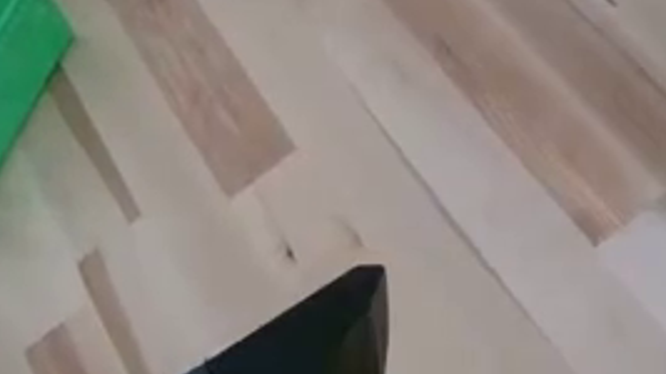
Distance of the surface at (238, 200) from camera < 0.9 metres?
Yes.
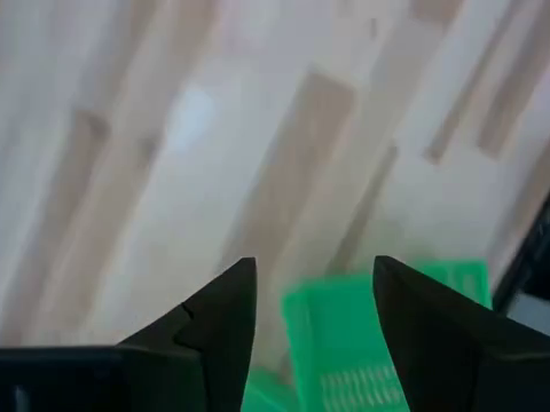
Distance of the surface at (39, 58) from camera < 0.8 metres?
Yes.
